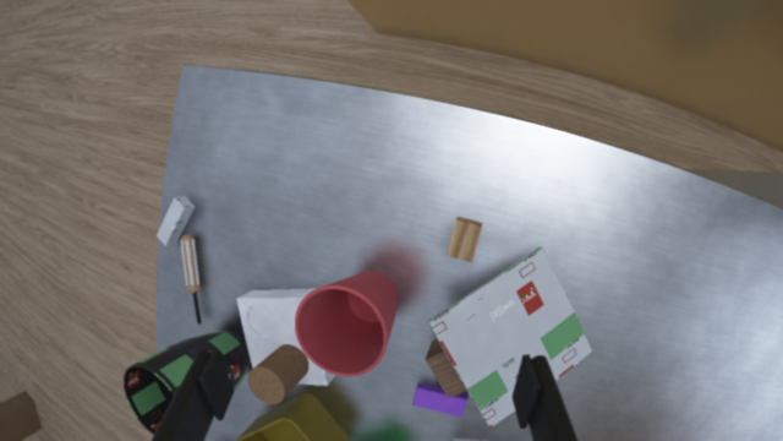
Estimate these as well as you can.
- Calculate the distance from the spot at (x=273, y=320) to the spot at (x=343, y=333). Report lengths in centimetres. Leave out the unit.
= 8.1
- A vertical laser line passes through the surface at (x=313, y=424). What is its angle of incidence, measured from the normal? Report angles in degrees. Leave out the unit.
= 90
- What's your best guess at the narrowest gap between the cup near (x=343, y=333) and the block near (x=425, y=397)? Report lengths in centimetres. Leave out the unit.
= 7.1
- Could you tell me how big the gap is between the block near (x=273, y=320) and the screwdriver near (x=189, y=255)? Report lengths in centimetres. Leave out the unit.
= 7.2
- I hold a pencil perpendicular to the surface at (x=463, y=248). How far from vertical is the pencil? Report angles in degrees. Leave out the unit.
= 0
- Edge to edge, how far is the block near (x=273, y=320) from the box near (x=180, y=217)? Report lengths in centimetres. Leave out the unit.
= 11.6
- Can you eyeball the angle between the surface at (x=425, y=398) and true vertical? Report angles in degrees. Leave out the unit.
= 90
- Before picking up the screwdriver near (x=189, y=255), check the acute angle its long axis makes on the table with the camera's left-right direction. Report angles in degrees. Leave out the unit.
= 87
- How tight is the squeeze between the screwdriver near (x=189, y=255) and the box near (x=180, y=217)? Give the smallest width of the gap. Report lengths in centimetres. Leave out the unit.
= 1.0
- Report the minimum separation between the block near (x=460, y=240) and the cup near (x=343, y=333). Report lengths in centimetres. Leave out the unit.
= 5.9
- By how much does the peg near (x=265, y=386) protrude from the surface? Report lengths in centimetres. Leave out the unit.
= 5.4
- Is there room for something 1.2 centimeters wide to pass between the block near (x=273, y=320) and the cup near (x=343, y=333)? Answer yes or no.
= yes
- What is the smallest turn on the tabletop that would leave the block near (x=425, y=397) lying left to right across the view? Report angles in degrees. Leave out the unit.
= 10
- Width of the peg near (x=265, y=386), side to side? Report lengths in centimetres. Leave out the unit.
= 4.0
